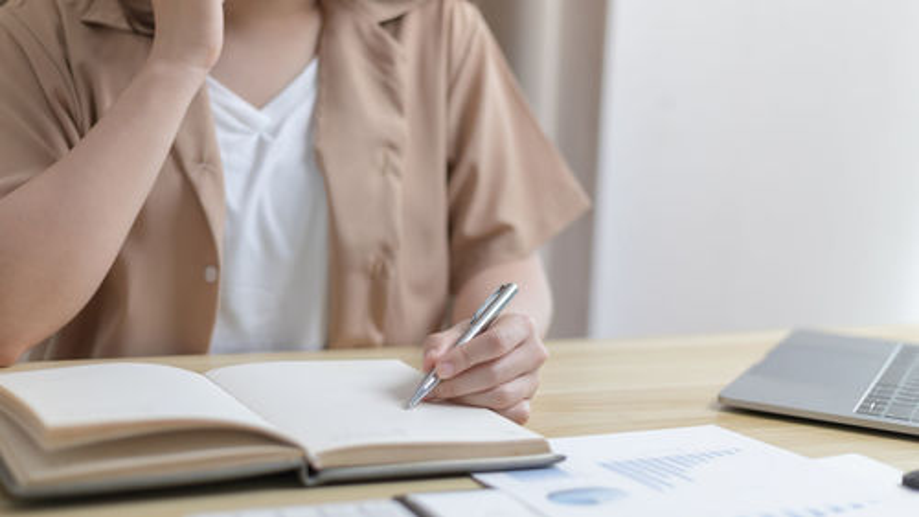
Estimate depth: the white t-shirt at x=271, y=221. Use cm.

157

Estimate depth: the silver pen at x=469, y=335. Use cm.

120

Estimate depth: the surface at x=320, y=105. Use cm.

159

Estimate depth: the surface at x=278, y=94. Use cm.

160

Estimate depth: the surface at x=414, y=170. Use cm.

167

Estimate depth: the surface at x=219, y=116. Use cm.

155

